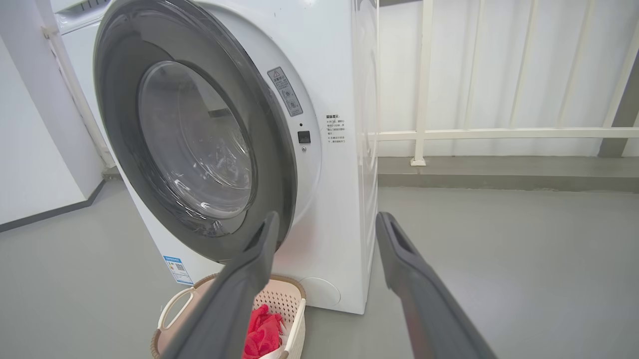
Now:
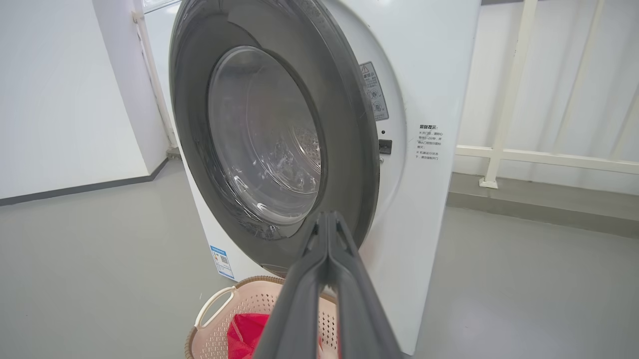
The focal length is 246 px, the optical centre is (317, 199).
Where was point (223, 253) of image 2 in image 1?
[178, 260]
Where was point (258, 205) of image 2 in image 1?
[202, 204]
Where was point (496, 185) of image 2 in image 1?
[424, 163]
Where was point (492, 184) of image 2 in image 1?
[421, 162]
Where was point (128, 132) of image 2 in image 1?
[55, 157]
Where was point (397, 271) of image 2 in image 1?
[335, 242]
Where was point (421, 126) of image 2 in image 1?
[327, 116]
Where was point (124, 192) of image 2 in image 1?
[59, 222]
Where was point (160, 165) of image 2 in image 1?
[98, 188]
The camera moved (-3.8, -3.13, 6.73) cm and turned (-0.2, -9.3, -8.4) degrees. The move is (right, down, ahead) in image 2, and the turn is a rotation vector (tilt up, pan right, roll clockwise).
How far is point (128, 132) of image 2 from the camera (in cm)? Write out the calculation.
Same point in image 1: (55, 157)
Lens distortion: too large to triangulate
Estimated depth ≈ 154.8 cm
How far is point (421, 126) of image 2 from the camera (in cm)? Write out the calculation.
Same point in image 1: (327, 116)
Lens distortion: small
Corrected for the turn = (327, 116) rotated by (0.2, 9.3, 8.4) degrees = (380, 118)
Parallax in x = 380 - 421 = -41 px
Pixels from centre = 380 - 317 = 63 px
Depth = (focal length × move right - pixels from centre × move ahead) / parallax = (246 × (-3.8) - 63 × 6.73) / (-41) = (-934.8 - 423.99) / (-41) = -1358.79 / (-41) = 33.1 cm
